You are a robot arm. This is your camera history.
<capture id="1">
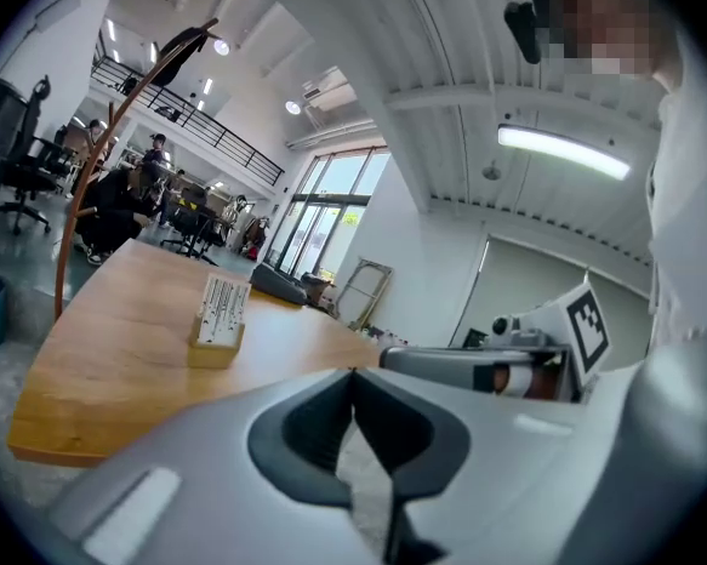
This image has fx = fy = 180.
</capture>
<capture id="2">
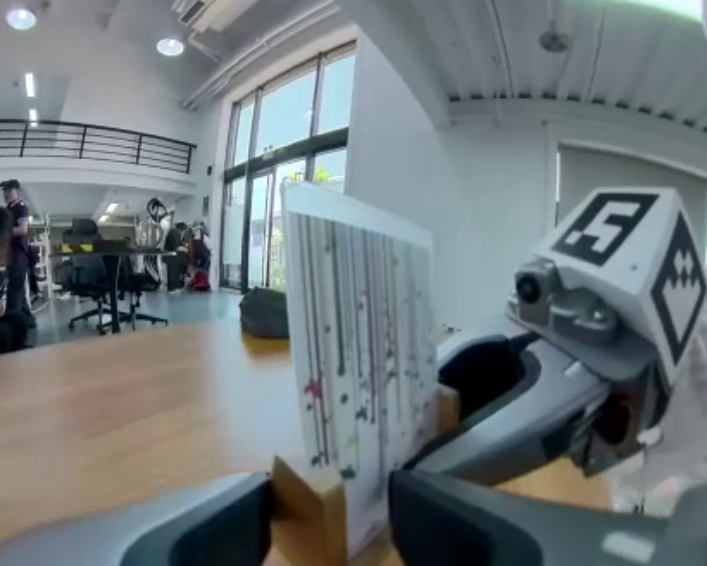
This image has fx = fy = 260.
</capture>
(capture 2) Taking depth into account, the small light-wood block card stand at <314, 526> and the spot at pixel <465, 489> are 0.05 m apart.
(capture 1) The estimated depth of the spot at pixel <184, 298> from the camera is 0.41 m.
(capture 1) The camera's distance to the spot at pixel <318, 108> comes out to 4.27 m.
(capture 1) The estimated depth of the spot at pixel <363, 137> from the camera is 4.29 m.
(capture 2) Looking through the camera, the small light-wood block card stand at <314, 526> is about 0.06 m away.
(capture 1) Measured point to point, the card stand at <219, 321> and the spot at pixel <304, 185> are 6.22 m apart.
